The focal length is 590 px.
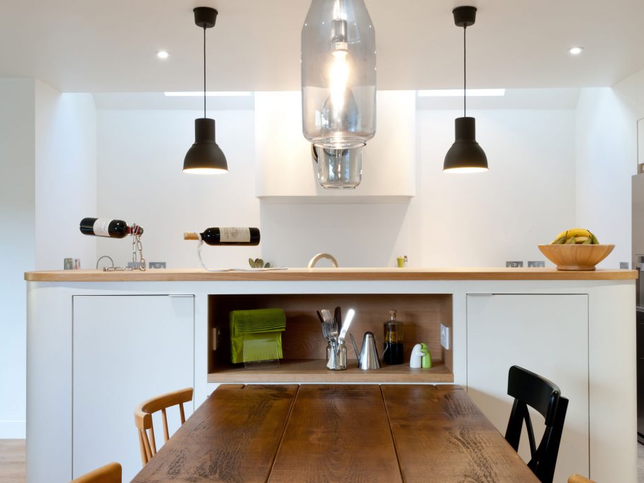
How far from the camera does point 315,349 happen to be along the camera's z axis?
9.46ft

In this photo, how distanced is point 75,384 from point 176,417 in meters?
0.48

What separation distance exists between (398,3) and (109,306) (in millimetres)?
2003

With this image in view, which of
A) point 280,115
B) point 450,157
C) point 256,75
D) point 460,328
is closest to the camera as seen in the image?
point 460,328

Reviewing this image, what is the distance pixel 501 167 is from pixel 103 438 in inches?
166

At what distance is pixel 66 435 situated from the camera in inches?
103

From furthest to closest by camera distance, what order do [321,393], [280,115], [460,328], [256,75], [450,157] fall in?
[280,115]
[256,75]
[450,157]
[460,328]
[321,393]

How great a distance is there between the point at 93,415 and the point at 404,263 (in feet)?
10.9

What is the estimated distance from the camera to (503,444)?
147cm

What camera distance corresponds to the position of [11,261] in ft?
13.5

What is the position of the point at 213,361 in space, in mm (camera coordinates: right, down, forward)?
(-499, 550, 2715)

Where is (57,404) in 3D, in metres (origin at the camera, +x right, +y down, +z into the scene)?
(-1.16, 0.72, 2.61)

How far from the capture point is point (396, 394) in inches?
80.3

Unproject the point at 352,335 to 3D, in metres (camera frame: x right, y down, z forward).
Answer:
(0.15, 0.46, 2.87)

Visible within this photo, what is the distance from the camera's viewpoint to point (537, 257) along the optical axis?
5435mm

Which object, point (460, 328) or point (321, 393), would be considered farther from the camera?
point (460, 328)

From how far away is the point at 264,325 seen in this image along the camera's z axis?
2.70 m

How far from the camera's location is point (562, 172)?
5.45m

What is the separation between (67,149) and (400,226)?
290cm

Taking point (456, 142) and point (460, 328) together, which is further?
point (456, 142)

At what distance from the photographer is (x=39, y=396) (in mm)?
2608

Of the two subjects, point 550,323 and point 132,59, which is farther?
point 132,59

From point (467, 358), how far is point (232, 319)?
1.06m
